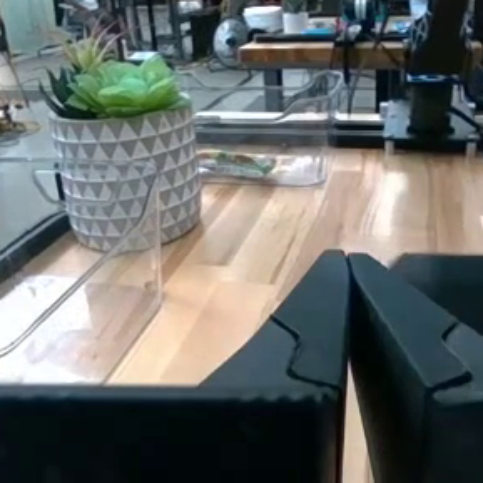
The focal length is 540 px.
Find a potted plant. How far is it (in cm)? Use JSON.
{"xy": [121, 107], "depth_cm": 46.4}
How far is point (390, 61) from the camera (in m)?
1.795
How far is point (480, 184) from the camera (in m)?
0.629
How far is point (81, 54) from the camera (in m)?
0.501
